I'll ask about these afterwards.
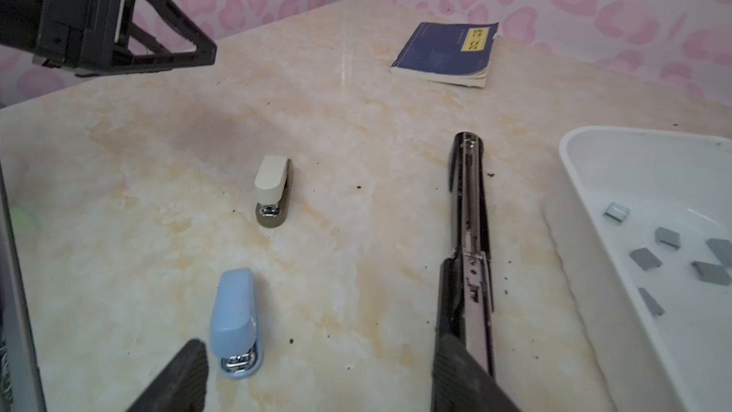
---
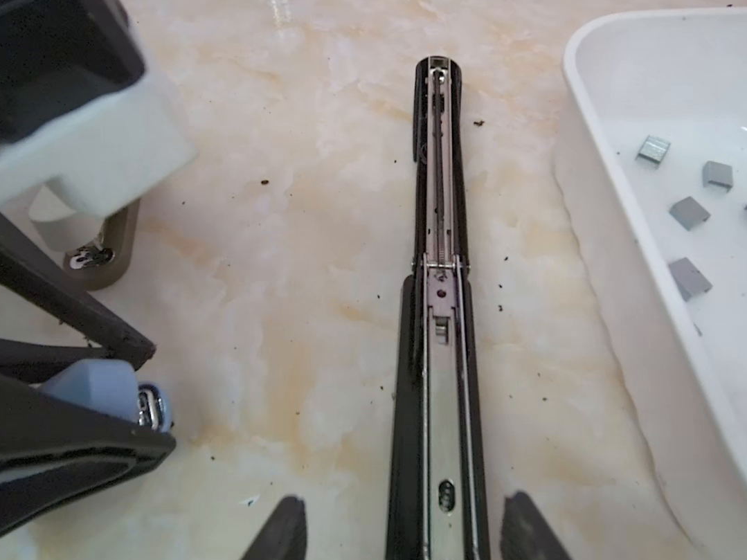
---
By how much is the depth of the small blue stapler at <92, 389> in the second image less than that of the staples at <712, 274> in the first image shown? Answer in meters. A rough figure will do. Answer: 0.09 m
